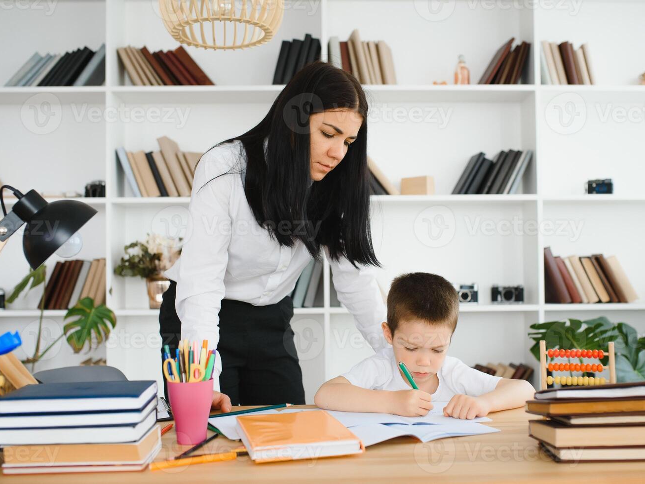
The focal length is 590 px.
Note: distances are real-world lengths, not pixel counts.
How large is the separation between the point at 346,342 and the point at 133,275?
3.82 feet

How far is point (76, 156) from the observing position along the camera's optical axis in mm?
3165

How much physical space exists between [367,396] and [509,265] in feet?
7.23

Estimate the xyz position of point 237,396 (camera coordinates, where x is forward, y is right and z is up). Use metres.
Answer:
(1.67, -0.24, -0.44)

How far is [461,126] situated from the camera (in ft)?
10.4

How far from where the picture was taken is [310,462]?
0.87 metres

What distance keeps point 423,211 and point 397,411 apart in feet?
7.02

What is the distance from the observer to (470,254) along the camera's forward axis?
10.4 feet

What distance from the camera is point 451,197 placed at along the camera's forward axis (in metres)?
2.85

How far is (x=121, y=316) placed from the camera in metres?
3.05

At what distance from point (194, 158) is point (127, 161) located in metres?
0.33

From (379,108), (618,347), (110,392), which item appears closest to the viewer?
(110,392)

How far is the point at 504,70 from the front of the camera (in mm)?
2929

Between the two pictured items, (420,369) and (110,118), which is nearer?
(420,369)

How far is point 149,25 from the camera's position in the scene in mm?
3180

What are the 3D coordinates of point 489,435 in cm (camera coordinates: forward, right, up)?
(100, 29, -33)

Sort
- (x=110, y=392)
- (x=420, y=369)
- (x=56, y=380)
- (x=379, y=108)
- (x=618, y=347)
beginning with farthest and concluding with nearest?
(x=379, y=108) → (x=618, y=347) → (x=56, y=380) → (x=420, y=369) → (x=110, y=392)

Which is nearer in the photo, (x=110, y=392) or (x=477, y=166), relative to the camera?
(x=110, y=392)

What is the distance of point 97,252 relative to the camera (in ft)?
10.2

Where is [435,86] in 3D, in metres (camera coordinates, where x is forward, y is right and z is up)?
(2.86, 0.55, 0.76)

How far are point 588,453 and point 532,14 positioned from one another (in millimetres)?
2601

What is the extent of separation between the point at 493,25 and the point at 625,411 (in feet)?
9.07
